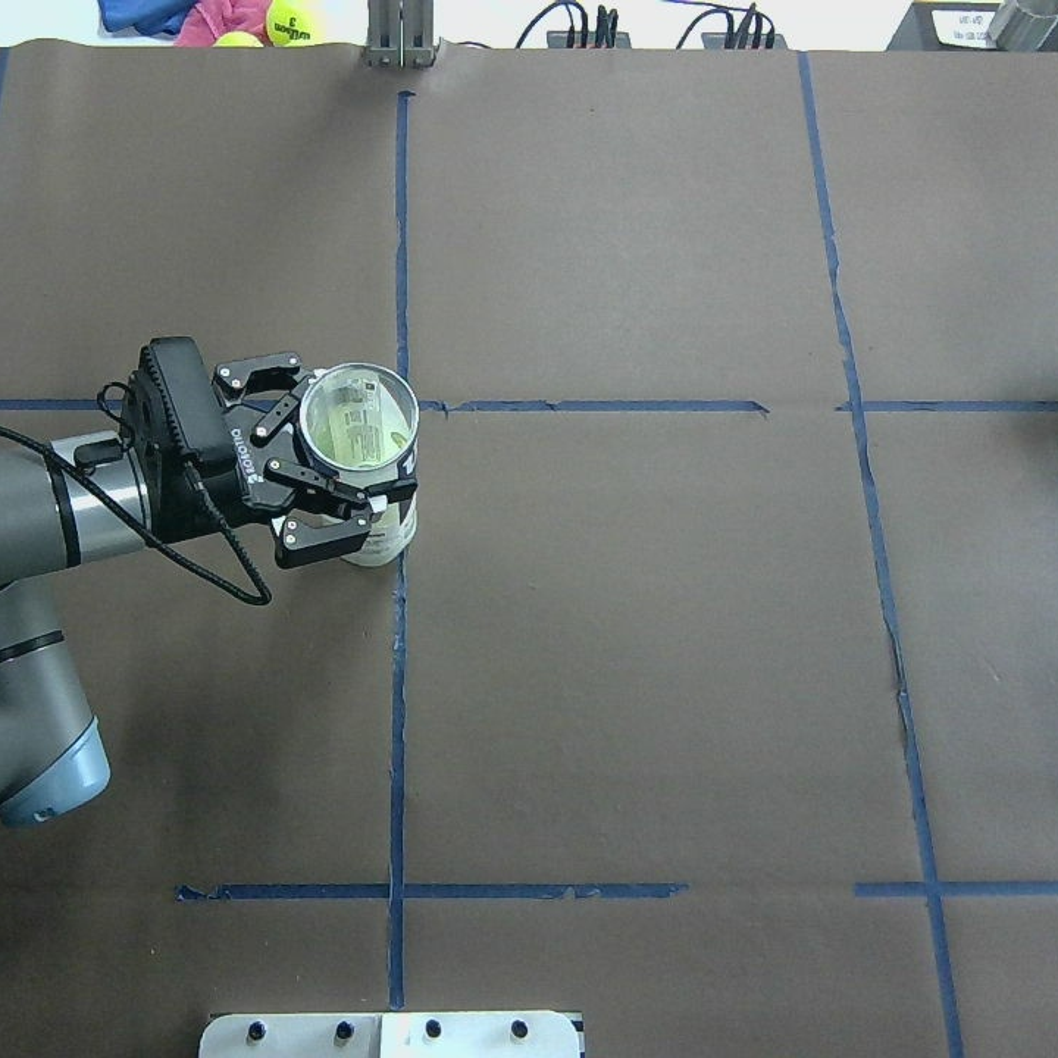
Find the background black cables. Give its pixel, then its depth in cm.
(606, 33), 110.7 cm
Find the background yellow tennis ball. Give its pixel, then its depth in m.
(287, 22), 1.120 m
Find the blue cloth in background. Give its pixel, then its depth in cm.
(118, 18), 117.6 cm
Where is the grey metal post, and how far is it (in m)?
(400, 33), 0.990 m
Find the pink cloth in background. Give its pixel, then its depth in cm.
(210, 19), 116.1 cm
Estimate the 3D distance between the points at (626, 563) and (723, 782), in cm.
18.8
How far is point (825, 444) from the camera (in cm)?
88.9
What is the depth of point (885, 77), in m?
1.029
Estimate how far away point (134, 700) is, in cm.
80.4
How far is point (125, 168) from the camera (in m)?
0.983
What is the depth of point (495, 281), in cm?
94.2
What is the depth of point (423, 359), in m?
0.914
